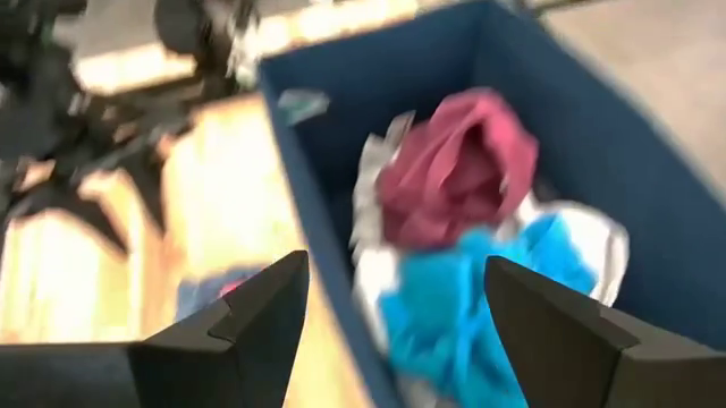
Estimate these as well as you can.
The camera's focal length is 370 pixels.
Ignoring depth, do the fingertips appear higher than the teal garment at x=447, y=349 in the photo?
yes

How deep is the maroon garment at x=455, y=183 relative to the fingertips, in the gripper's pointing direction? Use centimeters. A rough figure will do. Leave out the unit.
22

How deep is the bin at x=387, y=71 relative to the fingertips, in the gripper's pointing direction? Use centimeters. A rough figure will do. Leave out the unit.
33

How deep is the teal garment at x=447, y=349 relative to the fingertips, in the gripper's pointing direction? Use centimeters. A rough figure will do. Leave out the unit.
12

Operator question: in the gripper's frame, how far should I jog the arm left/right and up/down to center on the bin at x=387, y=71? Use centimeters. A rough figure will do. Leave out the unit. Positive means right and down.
[1, -5]

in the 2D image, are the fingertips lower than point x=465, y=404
no

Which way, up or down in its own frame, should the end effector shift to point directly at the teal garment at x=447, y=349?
down

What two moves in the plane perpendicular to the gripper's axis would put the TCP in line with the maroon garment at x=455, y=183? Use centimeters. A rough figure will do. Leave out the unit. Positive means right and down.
[7, 4]

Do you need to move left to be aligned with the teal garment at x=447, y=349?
no

